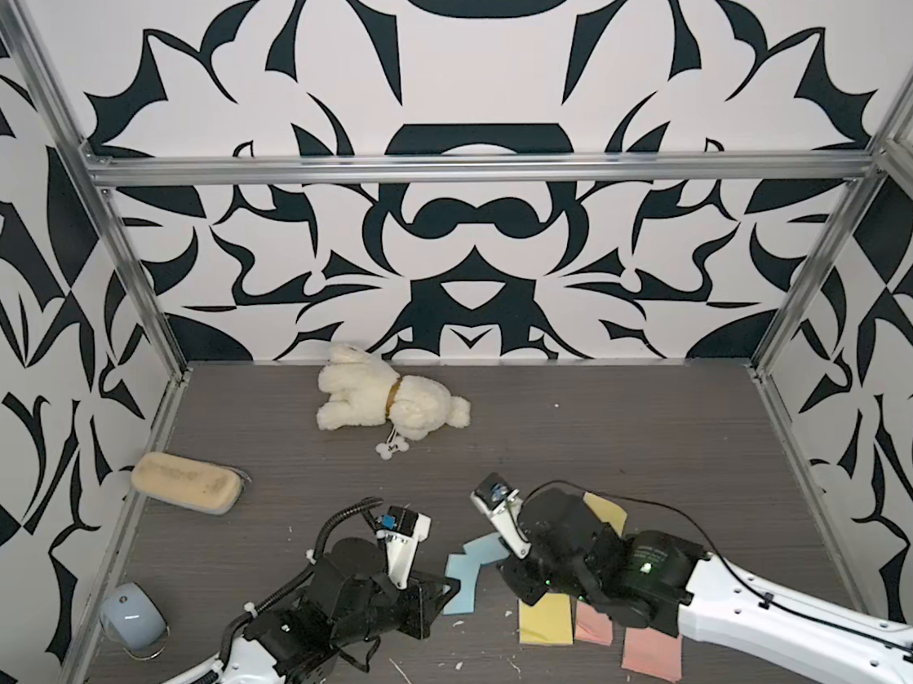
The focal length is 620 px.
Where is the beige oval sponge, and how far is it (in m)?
(175, 479), 0.997 m
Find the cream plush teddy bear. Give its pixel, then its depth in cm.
(356, 384), 105.4 cm
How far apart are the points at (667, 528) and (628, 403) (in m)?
0.286
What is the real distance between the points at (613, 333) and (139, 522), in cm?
93.4
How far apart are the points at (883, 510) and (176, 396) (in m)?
1.243
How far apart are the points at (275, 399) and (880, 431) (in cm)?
105.2
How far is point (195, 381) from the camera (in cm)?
120.0
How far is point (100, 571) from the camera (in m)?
1.001
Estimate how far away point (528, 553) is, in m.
0.675
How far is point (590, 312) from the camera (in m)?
1.184
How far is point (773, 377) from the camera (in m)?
1.266
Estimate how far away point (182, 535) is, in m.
0.994
